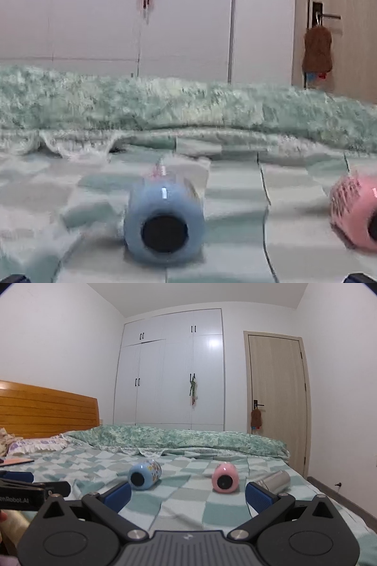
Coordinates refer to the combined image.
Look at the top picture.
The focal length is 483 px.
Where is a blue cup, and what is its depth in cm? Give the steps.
Location: (163, 223)
Edge pixels: (125, 216), (204, 216)
Size in pixels = 204 - 125 = 79 px
Physical size ~ 7.6 cm
Depth = focal length * physical size / size in pixels = 483 * 7.6 / 79 = 46.5 cm
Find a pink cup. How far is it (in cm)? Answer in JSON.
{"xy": [371, 213], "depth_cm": 50.7}
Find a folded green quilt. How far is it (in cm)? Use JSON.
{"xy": [126, 110], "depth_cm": 111.6}
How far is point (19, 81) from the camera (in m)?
1.264
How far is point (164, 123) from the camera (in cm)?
108.0
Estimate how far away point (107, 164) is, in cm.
91.1
